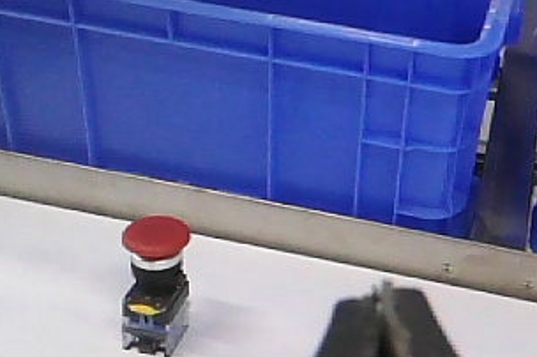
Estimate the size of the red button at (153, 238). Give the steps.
Real size ≈ 3.7 cm
Endpoints: (122, 238), (189, 238)
Apparent size = 189 - 122 = 67 px
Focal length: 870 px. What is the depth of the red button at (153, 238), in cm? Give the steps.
Distance from the camera = focal length · real size / apparent size = 870 · 3.7 / 67 = 48.0 cm
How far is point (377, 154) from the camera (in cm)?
58.7
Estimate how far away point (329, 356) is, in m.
0.095
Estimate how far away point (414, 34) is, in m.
0.857
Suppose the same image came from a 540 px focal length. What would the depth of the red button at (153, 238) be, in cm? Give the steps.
Distance from the camera = focal length · real size / apparent size = 540 · 3.7 / 67 = 29.8 cm
